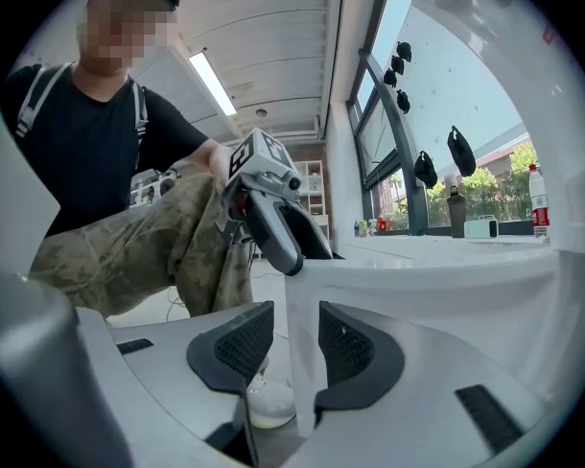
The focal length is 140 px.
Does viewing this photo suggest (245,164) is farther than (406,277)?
Yes

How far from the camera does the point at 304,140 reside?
2.920 metres

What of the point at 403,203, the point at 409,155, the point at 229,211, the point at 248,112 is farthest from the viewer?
the point at 248,112

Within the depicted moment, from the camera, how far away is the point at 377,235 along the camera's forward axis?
56.48 inches

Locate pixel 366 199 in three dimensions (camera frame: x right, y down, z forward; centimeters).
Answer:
(98.8, -45.5, 178.0)

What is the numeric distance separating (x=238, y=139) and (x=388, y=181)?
10.416ft

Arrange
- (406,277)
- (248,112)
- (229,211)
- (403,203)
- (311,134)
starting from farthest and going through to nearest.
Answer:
(311,134) > (248,112) > (403,203) > (229,211) > (406,277)

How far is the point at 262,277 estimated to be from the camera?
163.9cm

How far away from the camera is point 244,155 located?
0.165 m

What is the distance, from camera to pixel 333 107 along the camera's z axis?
1.870m

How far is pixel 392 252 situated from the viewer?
0.756 meters

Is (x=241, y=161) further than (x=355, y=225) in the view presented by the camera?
No

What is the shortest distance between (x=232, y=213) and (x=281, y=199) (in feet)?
0.223

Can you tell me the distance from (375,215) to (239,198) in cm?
187.5

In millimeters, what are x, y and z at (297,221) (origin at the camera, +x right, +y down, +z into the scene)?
(8, -19, 210)

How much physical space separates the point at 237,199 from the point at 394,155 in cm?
141.2

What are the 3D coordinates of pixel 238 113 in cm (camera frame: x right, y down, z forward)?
(-109.7, -241.2, 233.0)

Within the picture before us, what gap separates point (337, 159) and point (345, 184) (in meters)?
0.540

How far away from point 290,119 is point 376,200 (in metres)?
2.505

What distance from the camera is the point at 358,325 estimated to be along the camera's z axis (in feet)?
0.221

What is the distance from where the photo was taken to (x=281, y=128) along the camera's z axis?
9.359 feet

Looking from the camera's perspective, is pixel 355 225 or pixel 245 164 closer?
pixel 245 164

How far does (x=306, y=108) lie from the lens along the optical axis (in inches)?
92.22
